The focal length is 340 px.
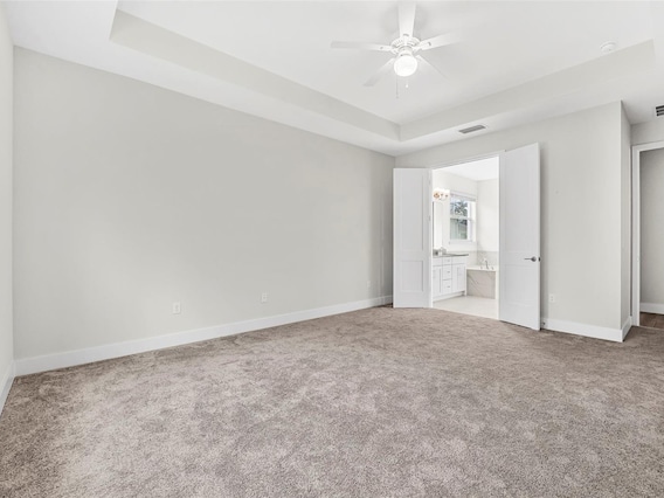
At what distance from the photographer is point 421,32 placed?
302cm

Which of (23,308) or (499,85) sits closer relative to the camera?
(23,308)

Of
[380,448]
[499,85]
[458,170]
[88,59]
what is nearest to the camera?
[380,448]

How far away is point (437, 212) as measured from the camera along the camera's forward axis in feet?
25.8

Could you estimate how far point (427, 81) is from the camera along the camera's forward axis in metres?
3.91

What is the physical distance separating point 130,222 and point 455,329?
388 cm

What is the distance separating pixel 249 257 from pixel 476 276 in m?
5.12

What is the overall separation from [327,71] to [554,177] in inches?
122

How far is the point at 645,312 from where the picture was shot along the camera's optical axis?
5.14 m

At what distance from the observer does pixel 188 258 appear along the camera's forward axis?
3858 mm

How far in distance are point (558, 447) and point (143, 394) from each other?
2.69 m

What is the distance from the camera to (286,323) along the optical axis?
185 inches

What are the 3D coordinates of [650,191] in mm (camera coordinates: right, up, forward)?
(4942, 895, 5084)

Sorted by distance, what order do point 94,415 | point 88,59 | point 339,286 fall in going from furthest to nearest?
point 339,286, point 88,59, point 94,415

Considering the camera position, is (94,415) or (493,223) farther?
(493,223)

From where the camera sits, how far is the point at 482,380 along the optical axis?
8.78 feet

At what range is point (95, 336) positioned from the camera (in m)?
3.27

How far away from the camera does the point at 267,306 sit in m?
4.54

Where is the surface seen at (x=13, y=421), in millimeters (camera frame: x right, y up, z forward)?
(-1932, -1050, 2178)

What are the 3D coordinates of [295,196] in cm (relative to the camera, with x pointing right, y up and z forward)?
(-51, 73, 484)

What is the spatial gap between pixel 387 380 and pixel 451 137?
3.88 meters

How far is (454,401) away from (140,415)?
2.06 m

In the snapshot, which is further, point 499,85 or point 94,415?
point 499,85
